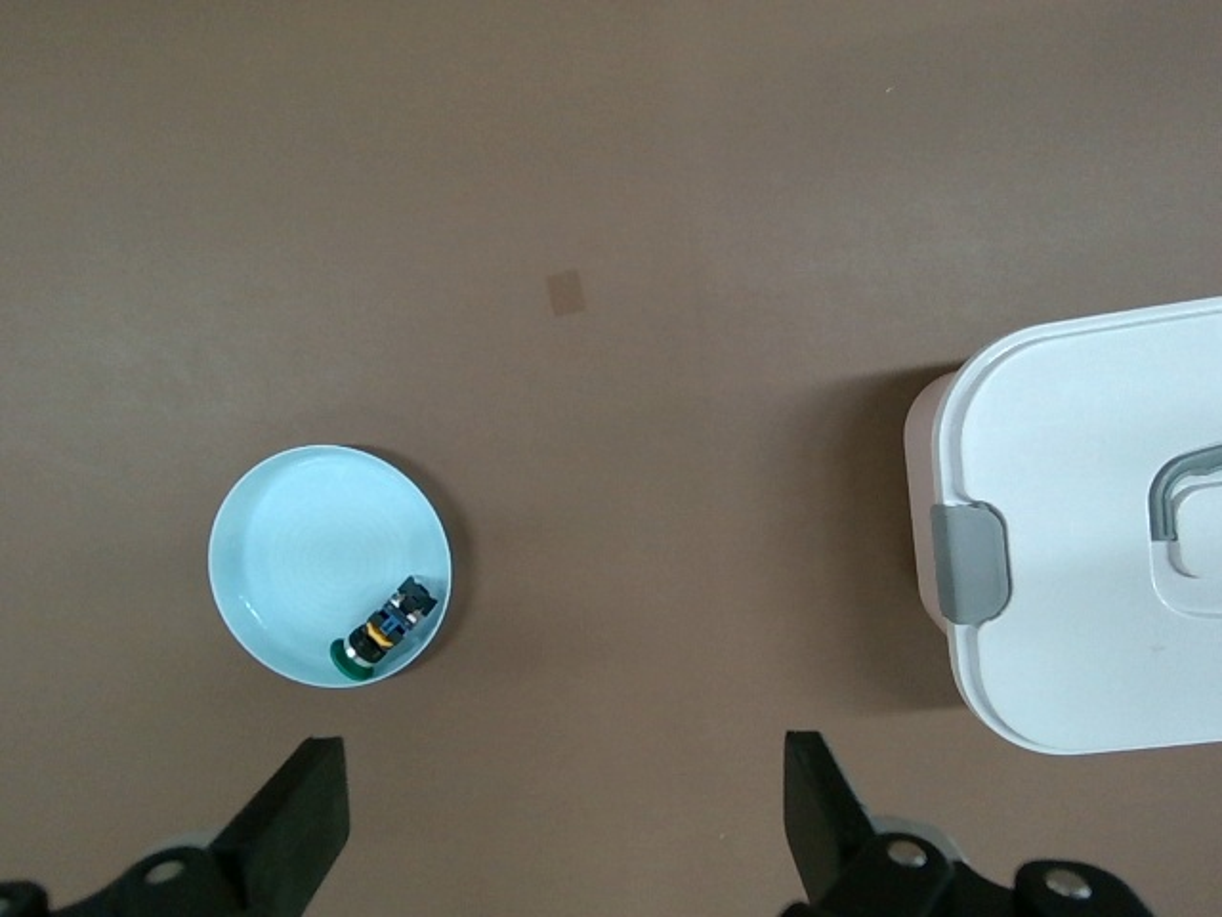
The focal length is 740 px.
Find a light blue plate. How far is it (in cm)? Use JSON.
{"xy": [325, 526], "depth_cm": 56.3}
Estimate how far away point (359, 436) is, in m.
0.556
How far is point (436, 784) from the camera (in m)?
0.581
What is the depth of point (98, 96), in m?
0.542
